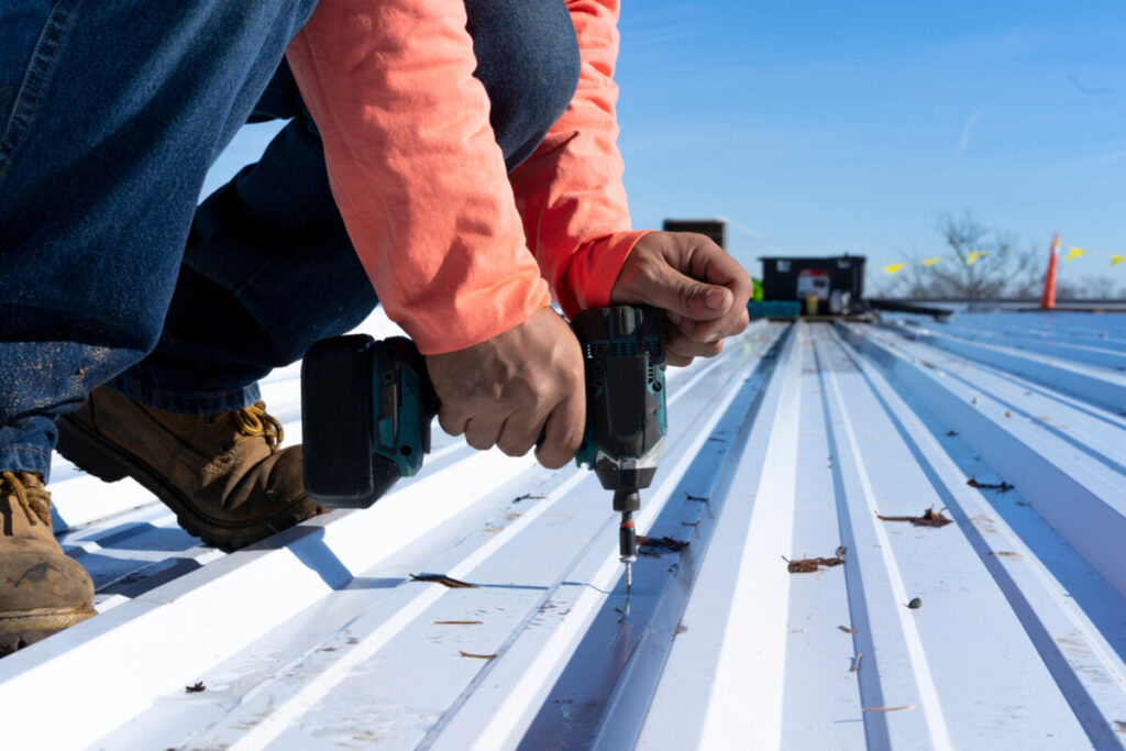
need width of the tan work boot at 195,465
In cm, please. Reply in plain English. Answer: Somewhere near 9.1 centimetres.
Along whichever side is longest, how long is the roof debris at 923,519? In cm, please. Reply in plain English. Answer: I'd say 6.6 centimetres.
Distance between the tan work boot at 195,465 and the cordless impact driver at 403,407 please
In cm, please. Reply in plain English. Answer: Straight line: 23.9 centimetres.
